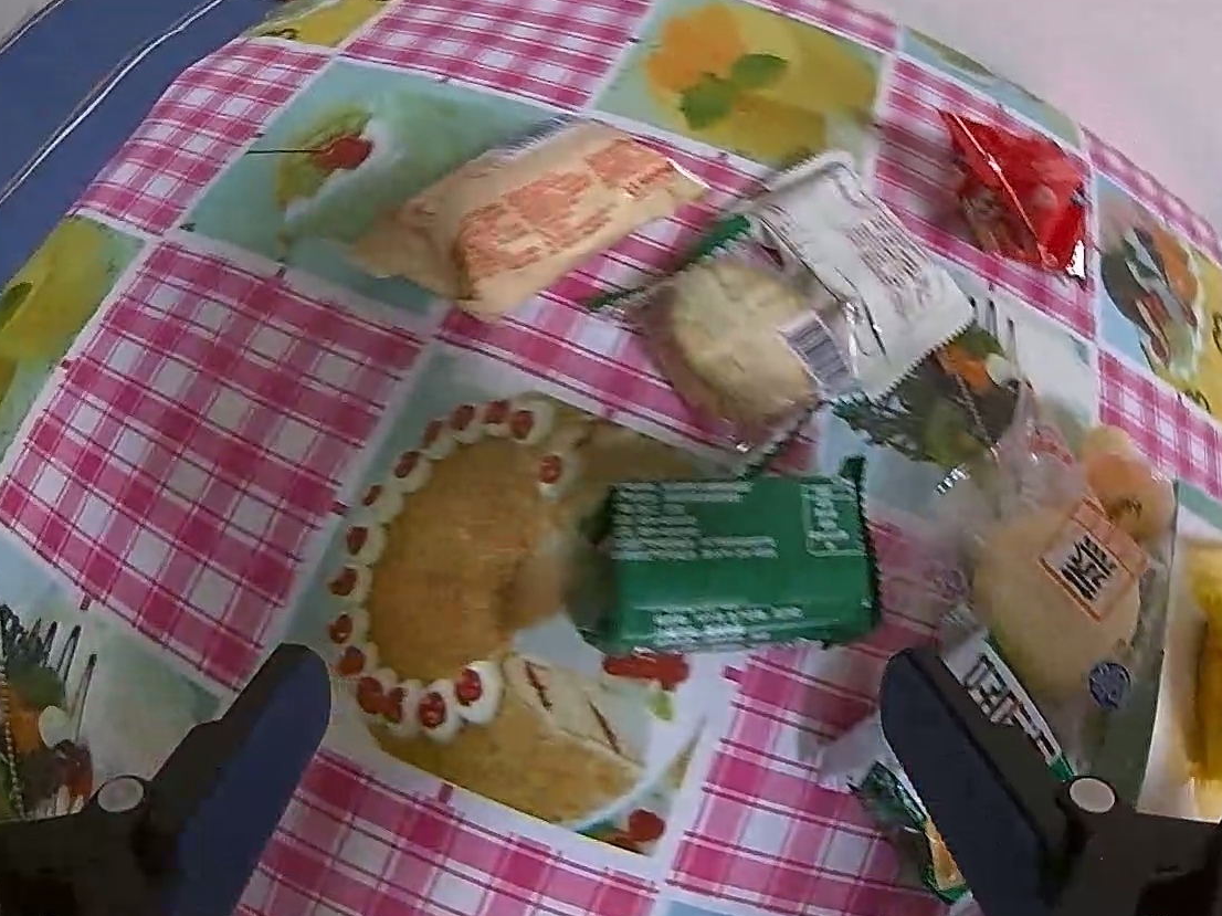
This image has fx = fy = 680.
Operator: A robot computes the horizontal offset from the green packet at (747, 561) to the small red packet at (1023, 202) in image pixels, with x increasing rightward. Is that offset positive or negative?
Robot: positive
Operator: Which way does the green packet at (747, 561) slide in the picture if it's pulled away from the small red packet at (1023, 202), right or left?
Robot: left
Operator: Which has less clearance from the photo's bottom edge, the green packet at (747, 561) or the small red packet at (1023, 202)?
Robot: the green packet
